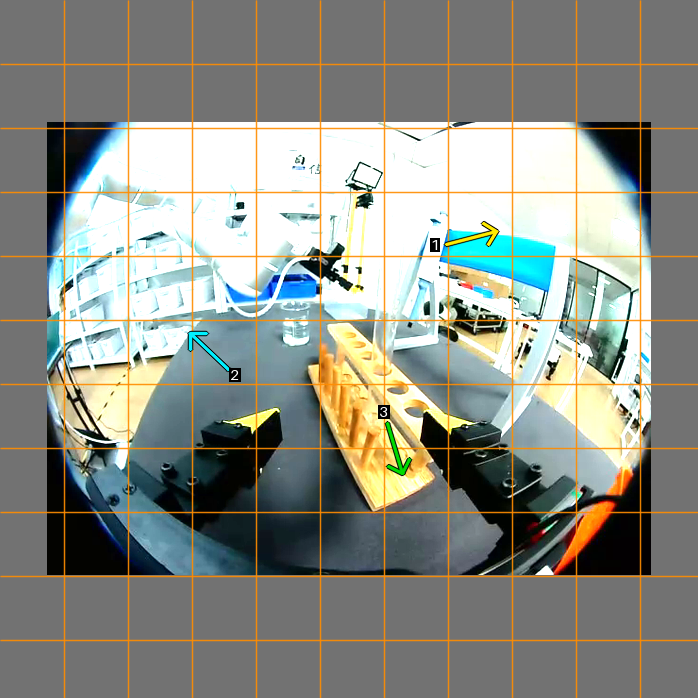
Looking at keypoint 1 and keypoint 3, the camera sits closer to keypoint 3.
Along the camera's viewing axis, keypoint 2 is 42.2cm out.
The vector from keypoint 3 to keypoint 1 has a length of 524.6cm.
